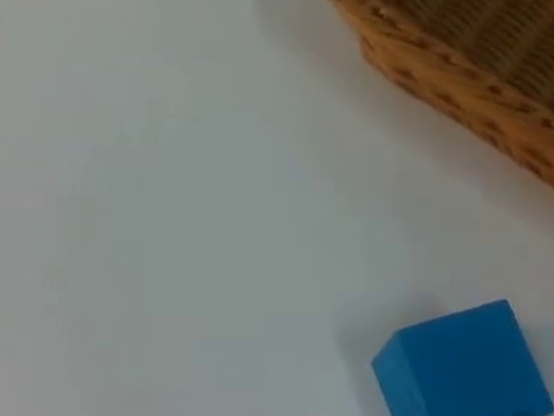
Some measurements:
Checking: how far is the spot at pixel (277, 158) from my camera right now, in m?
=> 0.452
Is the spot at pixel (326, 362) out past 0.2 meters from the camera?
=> Yes
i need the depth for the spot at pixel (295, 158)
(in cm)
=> 45.3
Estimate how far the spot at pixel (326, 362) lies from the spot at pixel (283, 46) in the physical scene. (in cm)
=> 16.7
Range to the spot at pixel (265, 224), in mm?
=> 436
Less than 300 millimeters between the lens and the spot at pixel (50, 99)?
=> No
